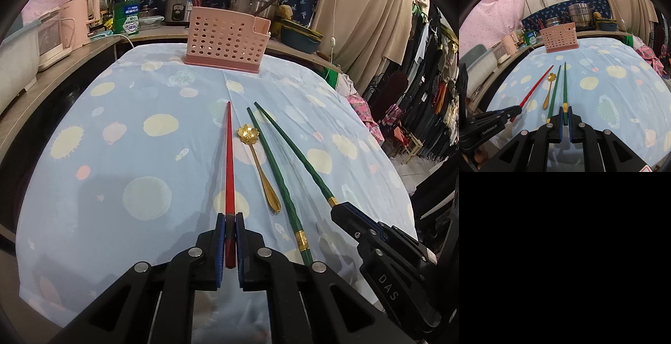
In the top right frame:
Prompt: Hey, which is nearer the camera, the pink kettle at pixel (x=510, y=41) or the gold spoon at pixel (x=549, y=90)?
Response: The gold spoon is the nearer one.

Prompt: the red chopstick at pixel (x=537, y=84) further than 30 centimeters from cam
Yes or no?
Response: No.

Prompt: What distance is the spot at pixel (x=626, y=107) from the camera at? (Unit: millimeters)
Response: About 124 millimeters.

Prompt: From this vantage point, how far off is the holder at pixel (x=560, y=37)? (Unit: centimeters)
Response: Depth: 35.9 centimeters.

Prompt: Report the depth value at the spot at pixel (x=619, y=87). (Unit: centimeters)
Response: The spot at pixel (x=619, y=87) sits about 16.0 centimeters away.

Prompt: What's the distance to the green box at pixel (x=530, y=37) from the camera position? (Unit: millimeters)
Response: Maybe 702 millimeters.

